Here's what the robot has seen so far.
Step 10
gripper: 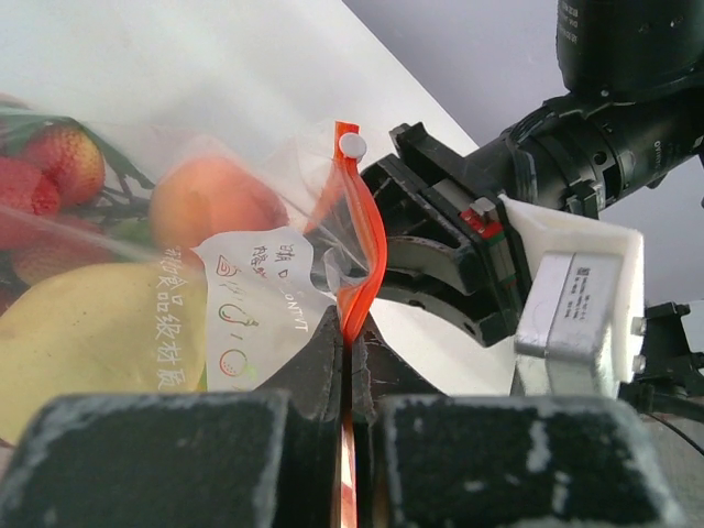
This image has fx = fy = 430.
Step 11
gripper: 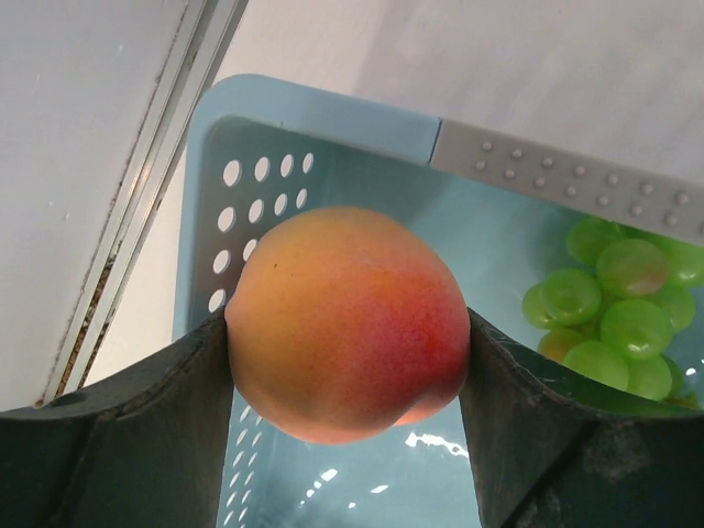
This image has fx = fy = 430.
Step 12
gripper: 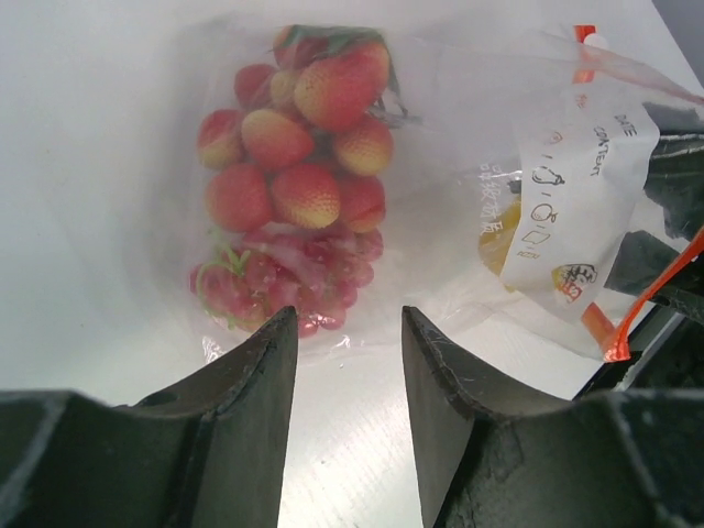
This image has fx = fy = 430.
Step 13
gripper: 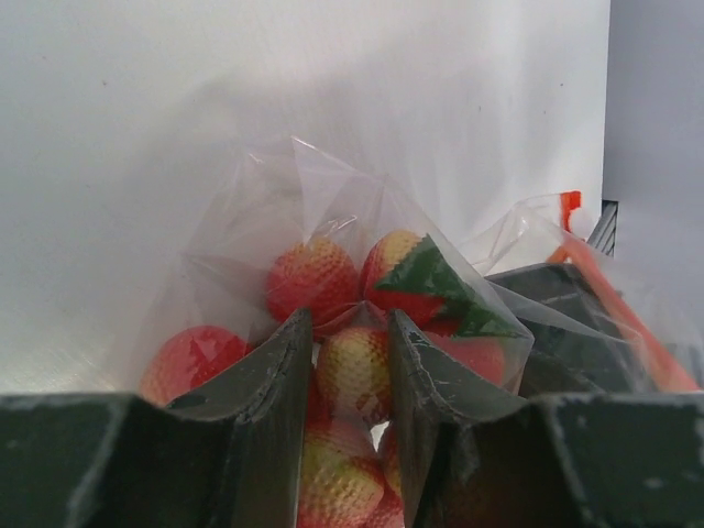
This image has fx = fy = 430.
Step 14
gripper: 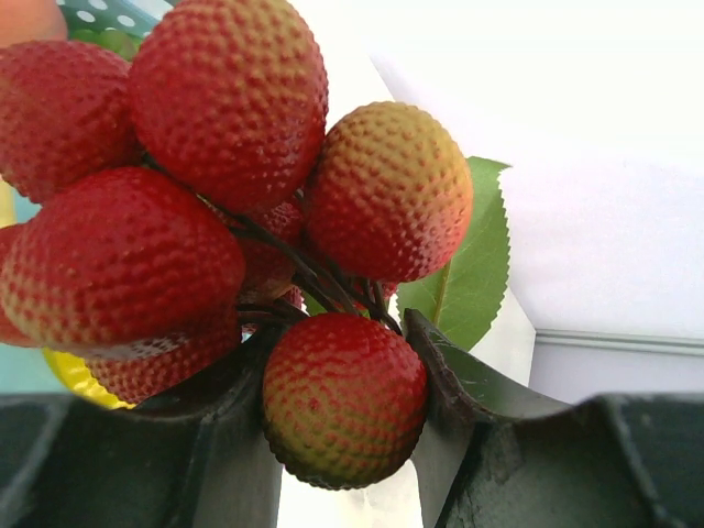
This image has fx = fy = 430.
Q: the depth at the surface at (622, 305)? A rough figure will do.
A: about 31 in
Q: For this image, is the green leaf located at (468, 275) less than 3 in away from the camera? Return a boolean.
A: false
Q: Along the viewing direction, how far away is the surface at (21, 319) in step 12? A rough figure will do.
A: about 9 in
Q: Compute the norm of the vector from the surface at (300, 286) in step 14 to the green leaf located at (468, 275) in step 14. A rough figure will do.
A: about 3 in
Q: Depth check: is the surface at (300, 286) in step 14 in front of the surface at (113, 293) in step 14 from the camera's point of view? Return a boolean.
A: false
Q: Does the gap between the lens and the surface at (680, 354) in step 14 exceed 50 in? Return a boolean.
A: false
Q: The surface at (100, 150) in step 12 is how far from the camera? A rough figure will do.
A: about 10 in
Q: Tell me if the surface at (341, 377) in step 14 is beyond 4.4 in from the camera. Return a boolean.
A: false
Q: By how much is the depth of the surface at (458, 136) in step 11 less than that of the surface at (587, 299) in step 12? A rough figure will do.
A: 5 in
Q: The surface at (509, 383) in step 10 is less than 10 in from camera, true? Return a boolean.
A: false
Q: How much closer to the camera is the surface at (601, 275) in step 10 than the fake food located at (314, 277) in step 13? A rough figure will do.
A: 1 in
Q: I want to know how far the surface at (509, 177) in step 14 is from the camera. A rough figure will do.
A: about 23 in
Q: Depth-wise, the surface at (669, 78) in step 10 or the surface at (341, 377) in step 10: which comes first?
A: the surface at (341, 377) in step 10
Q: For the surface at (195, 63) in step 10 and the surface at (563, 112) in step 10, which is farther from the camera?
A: the surface at (195, 63) in step 10
